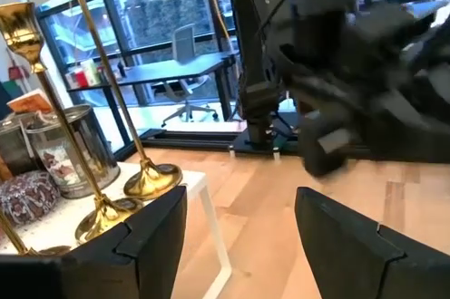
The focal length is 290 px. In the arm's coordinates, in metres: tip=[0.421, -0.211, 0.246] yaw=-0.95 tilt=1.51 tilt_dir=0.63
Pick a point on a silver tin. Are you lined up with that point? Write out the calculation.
Silver tin: at (48, 139)
Spot straight below the gripper: below the picture
Offset right in the picture ≈ -0.194 m
Offset up in the picture ≈ 0.196 m
Picture right, in the arm's axes = (cos(yaw), sin(yaw)) = (cos(-0.95), sin(-0.95)) = (0.582, -0.813)
Picture up, in the arm's axes = (-sin(yaw), cos(yaw)) = (0.813, 0.582)
Move = offset right × picture right + offset up × picture up = -0.194 × (0.582, -0.813) + 0.196 × (0.813, 0.582) = (0.046, 0.272) m
Goal = tip + move = (0.421, -0.211) + (0.046, 0.272) = (0.467, 0.061) m
Distance to move = √(0.046² + 0.272²) = 0.276 m
Lined up (within 0.02 m)? 0.276 ≥ 0.02, so no
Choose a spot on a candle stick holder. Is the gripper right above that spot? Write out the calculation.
Candle stick holder: at (12, 16)
Spot straight below the gripper: below the picture
Offset right in the picture ≈ -0.137 m
Offset up in the picture ≈ 0.126 m
Picture right, in the arm's axes = (cos(yaw), sin(yaw)) = (cos(-0.95), sin(-0.95)) = (0.582, -0.813)
Picture up, in the arm's axes = (-sin(yaw), cos(yaw)) = (0.813, 0.582)
Move = offset right × picture right + offset up × picture up = -0.137 × (0.582, -0.813) + 0.126 × (0.813, 0.582) = (0.023, 0.185) m
Goal = tip + move = (0.421, -0.211) + (0.023, 0.185) = (0.444, -0.026) m
Distance to move = √(0.023² + 0.185²) = 0.186 m
Lined up (within 0.02 m)? 0.186 ≥ 0.02, so no
